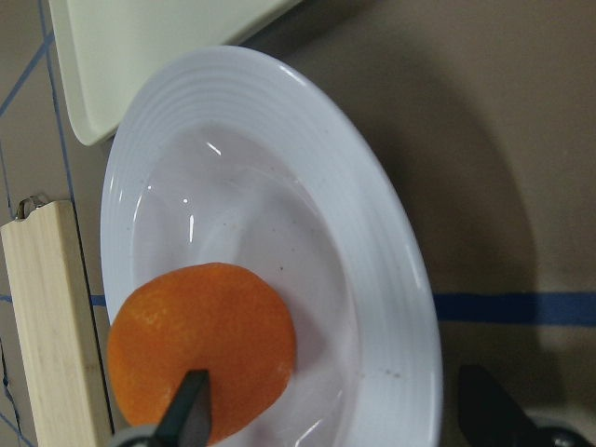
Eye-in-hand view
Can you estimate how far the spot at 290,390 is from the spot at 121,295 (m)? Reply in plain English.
The distance of the spot at 121,295 from the spot at 290,390 is about 0.123 m.
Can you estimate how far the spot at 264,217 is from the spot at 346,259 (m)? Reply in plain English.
The distance of the spot at 346,259 from the spot at 264,217 is about 0.073 m.
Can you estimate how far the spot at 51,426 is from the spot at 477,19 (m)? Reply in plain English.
The distance of the spot at 477,19 from the spot at 51,426 is about 0.584 m.
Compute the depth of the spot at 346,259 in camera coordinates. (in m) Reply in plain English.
The depth at the spot at 346,259 is 0.137 m.
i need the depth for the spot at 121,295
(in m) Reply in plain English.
The spot at 121,295 has a depth from the camera of 0.262 m.
